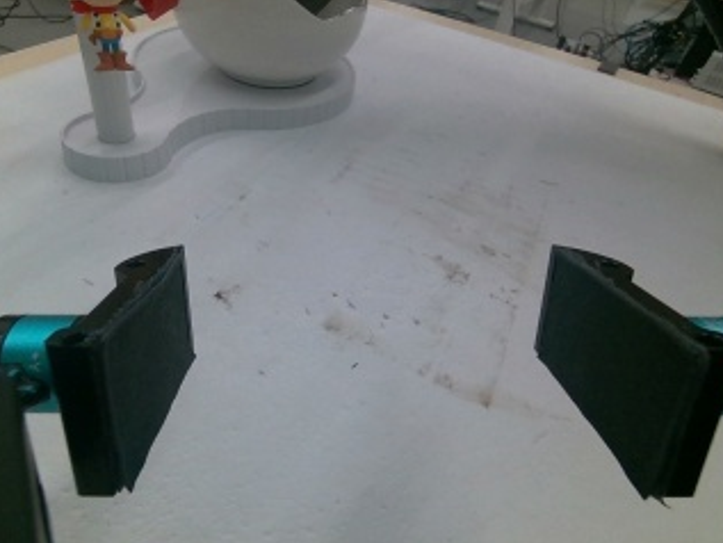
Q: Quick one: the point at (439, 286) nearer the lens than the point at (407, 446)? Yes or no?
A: no
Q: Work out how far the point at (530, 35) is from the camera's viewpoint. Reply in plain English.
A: Roughly 2895 millimeters.
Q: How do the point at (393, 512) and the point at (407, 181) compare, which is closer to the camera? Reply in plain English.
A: the point at (393, 512)
